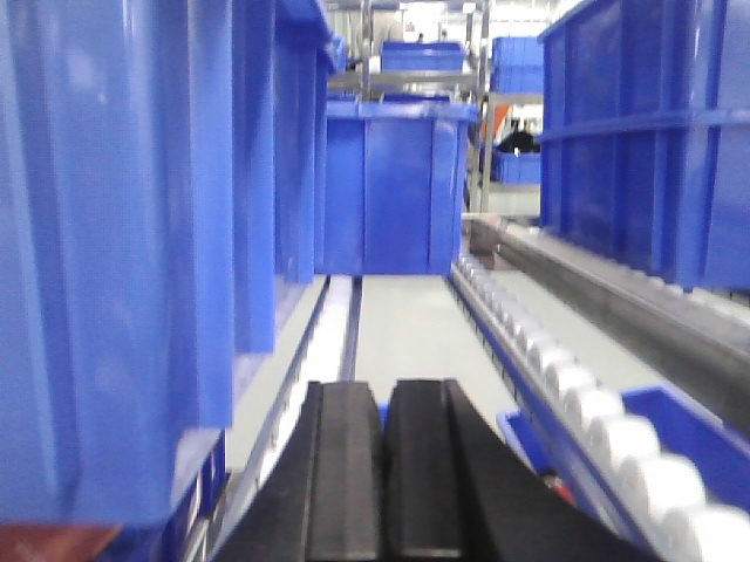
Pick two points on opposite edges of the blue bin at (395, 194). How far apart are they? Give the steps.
Actual size ≈ 17.3 cm
Endpoints: (390, 272), (402, 103)
Size in pixels = √((402 − 390)² + (272 − 103)²) = 169 px
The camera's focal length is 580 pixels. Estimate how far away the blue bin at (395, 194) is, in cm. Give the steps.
Depth = focal length × actual size ÷ size in pixels = 580 × 17.3 ÷ 169 = 59.4 cm
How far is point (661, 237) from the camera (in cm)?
60.6
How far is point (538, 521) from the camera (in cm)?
6.8
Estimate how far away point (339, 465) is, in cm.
8.4
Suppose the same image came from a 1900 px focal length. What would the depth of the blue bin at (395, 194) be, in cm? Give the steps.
Depth = focal length × actual size ÷ size in pixels = 1900 × 17.3 ÷ 169 = 194.5 cm
